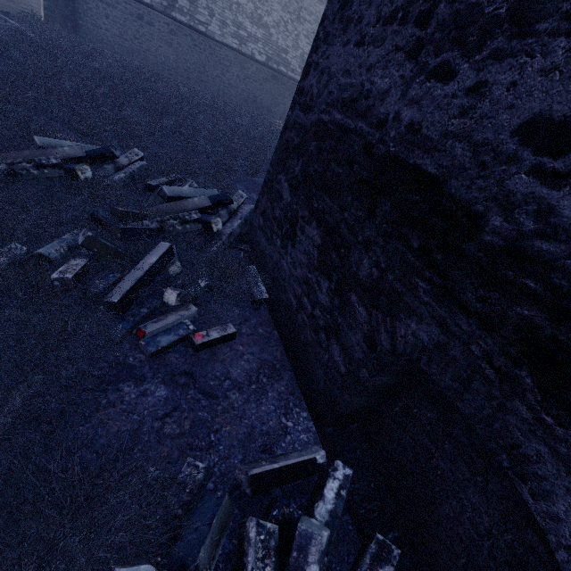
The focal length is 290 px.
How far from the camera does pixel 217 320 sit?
3502 mm

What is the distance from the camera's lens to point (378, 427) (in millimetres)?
2672

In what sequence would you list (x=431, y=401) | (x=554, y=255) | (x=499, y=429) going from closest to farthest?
(x=554, y=255) → (x=499, y=429) → (x=431, y=401)

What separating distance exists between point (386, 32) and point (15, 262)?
12.3 feet

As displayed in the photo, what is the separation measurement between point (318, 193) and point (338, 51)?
1511 millimetres

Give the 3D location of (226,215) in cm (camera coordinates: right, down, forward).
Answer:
(-103, -122, 497)

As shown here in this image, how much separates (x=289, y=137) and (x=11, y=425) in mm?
4033

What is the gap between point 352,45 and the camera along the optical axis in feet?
9.30

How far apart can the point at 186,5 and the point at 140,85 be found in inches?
417

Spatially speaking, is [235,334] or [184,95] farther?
[184,95]

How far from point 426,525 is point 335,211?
8.88ft

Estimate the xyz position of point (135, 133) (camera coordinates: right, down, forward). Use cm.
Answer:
(-357, -361, 678)

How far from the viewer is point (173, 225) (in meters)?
3.89

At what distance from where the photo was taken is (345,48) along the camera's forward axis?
2939mm

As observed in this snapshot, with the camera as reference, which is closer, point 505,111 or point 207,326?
point 505,111

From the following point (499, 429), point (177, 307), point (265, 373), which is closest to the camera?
point (499, 429)

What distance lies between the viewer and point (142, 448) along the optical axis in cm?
204

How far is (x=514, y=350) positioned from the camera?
4.74ft

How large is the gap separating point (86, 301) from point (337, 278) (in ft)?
8.15

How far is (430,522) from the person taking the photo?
215 centimetres

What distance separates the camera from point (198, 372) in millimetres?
2865

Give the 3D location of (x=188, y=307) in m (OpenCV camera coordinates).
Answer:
(-1.14, 0.26, 3.35)

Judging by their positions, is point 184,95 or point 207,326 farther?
point 184,95
